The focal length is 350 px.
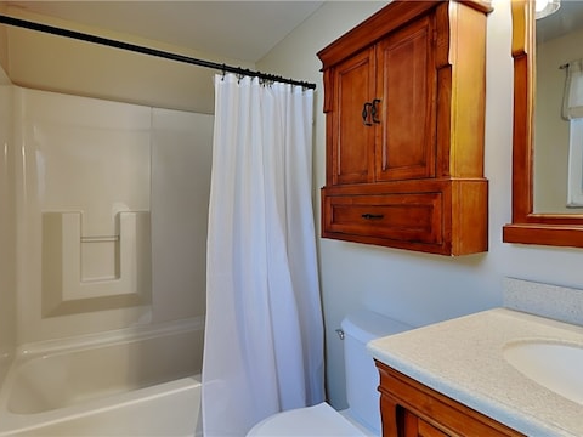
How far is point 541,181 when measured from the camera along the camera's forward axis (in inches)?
38.6

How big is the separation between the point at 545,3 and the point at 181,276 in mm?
2269

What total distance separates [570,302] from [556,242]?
0.15 m

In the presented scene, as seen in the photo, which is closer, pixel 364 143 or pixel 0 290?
pixel 364 143

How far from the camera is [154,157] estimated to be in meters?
2.30

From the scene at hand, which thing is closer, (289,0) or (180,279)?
(289,0)

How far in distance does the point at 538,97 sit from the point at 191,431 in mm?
1857

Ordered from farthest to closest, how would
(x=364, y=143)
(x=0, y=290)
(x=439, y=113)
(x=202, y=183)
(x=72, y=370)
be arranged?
(x=202, y=183)
(x=72, y=370)
(x=0, y=290)
(x=364, y=143)
(x=439, y=113)

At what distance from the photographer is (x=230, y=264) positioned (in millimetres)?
1576

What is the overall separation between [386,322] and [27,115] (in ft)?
7.30

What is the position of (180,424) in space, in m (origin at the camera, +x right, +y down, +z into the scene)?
(-0.51, 0.94, 1.57)

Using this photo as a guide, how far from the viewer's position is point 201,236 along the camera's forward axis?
2.46 m

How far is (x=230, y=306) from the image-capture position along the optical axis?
157cm

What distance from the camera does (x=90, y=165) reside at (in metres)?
2.12

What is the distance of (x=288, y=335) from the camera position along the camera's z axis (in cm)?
168

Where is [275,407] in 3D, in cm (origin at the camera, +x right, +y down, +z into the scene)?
(-8, 88, 161)

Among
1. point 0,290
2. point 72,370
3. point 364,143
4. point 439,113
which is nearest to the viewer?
point 439,113

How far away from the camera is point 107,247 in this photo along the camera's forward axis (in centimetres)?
218

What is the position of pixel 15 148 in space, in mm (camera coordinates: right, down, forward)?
(-1582, -400, 1904)

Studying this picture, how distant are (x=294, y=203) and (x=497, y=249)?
948 mm

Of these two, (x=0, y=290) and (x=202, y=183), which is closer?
(x=0, y=290)

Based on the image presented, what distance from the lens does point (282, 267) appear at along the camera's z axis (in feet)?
5.50

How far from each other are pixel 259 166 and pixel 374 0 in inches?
33.5
